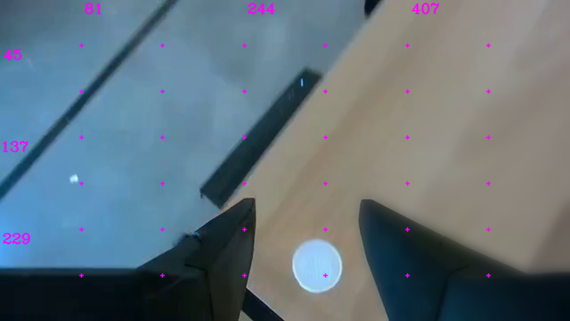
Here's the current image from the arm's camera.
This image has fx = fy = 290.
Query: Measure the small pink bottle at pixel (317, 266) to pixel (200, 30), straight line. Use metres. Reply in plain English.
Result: Roughly 1.68m.
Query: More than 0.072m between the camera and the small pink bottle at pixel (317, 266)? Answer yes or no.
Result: yes
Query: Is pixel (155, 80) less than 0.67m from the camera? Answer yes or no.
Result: no
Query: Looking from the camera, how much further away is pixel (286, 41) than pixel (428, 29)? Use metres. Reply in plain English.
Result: by 1.21m
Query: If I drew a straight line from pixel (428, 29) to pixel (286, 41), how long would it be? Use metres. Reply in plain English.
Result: About 1.32m, straight-line.
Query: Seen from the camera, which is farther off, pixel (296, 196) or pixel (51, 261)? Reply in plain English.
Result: I'd go with pixel (51, 261).
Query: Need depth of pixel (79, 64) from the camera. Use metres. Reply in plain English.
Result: It's roughly 1.64m from the lens.
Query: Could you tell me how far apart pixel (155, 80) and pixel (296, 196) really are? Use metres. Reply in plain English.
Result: Around 1.56m, point to point.
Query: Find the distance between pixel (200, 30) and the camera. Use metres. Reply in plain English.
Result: Depth: 1.57m.
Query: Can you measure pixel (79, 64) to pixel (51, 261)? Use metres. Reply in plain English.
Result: Straight line: 1.08m.
